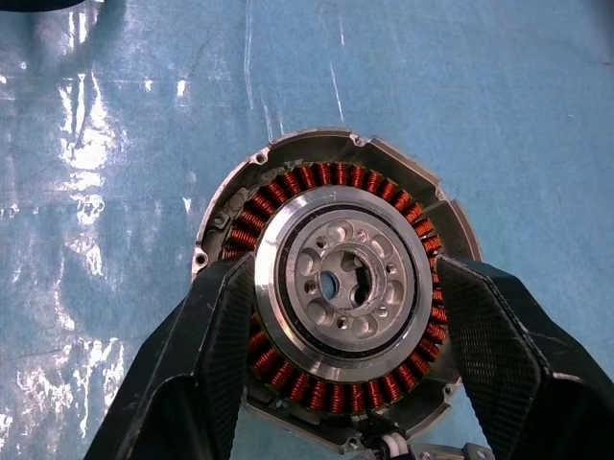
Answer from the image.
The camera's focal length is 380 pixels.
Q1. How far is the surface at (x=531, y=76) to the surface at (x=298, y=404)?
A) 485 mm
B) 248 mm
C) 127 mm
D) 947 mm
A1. B

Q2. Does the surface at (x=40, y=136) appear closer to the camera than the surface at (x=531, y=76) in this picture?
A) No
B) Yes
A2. B

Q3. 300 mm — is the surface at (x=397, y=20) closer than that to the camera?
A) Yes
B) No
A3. A

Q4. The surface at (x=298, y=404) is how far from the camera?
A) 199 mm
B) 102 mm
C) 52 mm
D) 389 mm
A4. B

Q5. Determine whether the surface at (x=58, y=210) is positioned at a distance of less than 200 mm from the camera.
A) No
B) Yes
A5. B

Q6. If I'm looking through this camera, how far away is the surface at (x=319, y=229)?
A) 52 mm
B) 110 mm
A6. B

